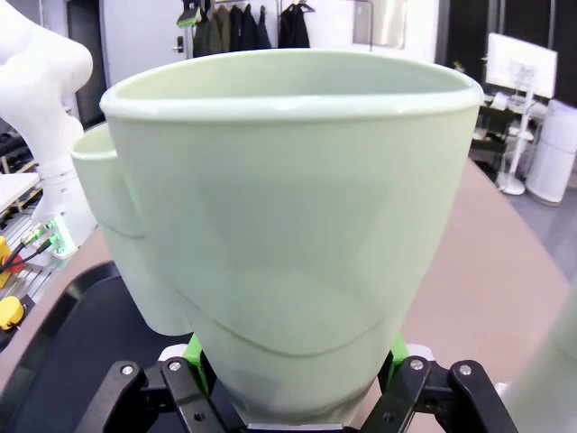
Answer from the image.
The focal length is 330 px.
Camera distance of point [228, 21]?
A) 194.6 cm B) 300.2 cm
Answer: B)
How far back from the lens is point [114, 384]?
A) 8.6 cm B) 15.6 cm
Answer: A)
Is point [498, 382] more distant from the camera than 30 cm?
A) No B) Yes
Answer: A)
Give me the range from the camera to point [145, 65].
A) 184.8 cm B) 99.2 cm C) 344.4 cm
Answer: C)
